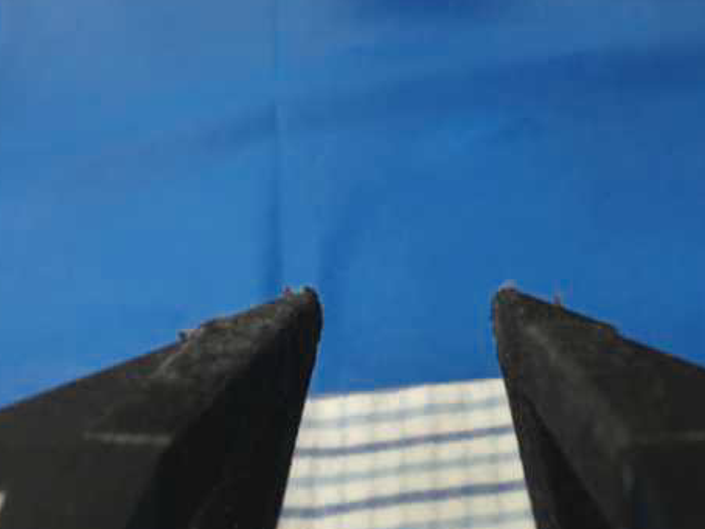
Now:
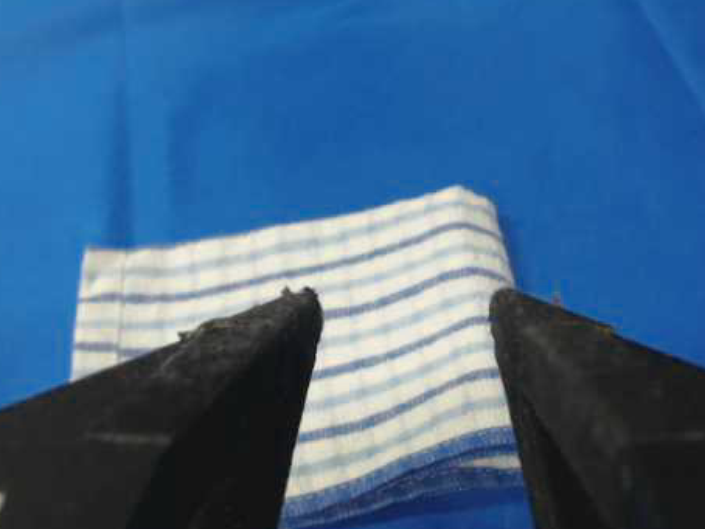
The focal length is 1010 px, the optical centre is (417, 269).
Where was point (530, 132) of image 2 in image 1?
[681, 295]
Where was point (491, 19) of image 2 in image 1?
[644, 158]
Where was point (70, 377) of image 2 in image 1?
hidden
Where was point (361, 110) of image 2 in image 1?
[510, 253]
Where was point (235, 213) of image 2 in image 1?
[384, 358]
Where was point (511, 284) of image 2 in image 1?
hidden
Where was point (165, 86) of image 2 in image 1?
[318, 206]
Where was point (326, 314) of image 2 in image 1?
[473, 486]
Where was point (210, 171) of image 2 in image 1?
[361, 308]
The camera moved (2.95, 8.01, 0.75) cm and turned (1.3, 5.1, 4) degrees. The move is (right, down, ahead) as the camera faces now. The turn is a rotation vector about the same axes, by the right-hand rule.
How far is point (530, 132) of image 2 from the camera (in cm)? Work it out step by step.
In image 1: (681, 295)
Lens distortion: small
Corrected for the turn = (681, 295) rotated by (-1.3, -5.1, -4) degrees = (589, 302)
Parallax in y = 302 - 132 = 170 px
Pixels from centre = 302 - 269 = 33 px
Depth = (focal length * move down - pixels from centre * move ahead) / parallax = (1010 * 8.01 - 33 * 0.75) / 170 = (8090.1 - 24.75) / 170 = 8065.35 / 170 = 47.4 cm
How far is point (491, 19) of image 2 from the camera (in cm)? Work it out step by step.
In image 1: (644, 158)
Lens distortion: small
Corrected for the turn = (644, 158) rotated by (-1.3, -5.1, -4) degrees = (544, 170)
Parallax in y = 170 - 19 = 151 px
Pixels from centre = 170 - 269 = -99 px
Depth = (focal length * move down - pixels from centre * move ahead) / parallax = (1010 * 8.01 - (-99) * 0.75) / 151 = (8090.1 - (-74.25)) / 151 = 8164.35 / 151 = 54.1 cm
